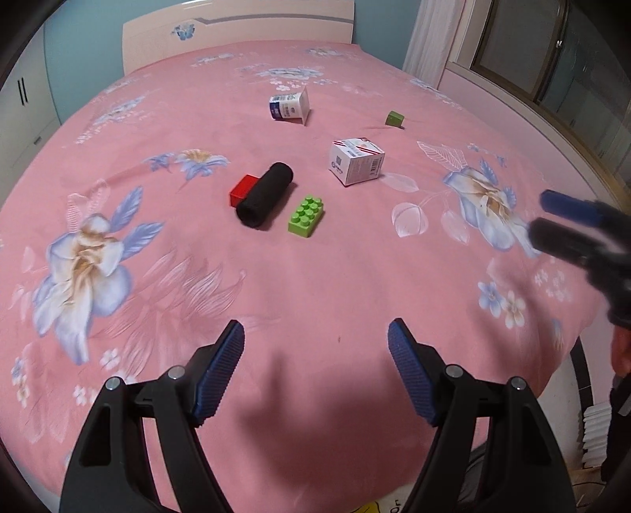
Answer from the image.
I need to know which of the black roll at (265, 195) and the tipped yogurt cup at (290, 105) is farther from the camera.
The tipped yogurt cup.

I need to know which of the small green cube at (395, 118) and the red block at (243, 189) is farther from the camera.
The small green cube.

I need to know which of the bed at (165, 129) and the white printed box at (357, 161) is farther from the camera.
The bed.

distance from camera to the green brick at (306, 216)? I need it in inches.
That's 9.5in.

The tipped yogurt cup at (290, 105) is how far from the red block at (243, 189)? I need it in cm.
Looks like 22.2cm.

